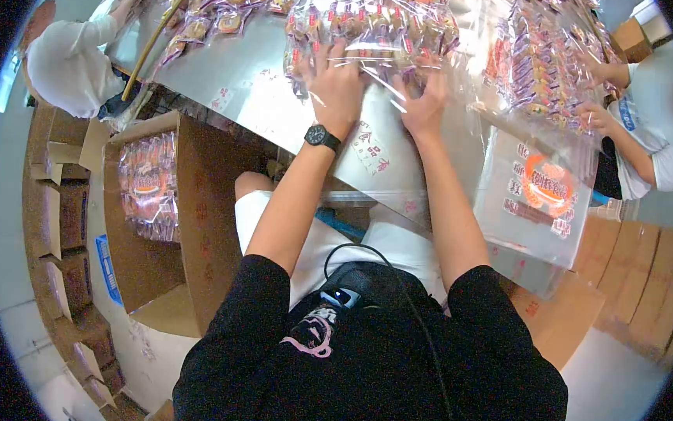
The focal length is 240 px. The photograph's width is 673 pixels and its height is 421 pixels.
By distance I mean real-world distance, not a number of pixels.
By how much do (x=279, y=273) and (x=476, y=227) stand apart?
0.288 m

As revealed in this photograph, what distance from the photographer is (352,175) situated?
0.418 meters

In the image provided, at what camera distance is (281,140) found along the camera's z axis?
1.353 ft

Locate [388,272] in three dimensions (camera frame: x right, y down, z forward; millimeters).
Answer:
(105, 126, 471)

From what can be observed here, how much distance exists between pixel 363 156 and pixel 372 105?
98 mm

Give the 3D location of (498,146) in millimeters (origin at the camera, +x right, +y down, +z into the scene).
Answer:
(320, -125, 383)

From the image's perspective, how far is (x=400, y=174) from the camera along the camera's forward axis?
40.7 centimetres

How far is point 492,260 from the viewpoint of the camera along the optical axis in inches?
16.55

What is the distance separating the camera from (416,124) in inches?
14.08

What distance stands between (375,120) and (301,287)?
0.361 m

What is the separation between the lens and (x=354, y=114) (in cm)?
37.8

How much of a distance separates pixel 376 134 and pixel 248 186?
32.9 centimetres

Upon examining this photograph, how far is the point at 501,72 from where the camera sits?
1.217ft

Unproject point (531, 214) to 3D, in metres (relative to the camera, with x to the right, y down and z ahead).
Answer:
(0.417, 0.012, 0.389)

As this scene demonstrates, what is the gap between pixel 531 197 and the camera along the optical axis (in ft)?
1.265

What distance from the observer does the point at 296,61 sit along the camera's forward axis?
1.090 ft
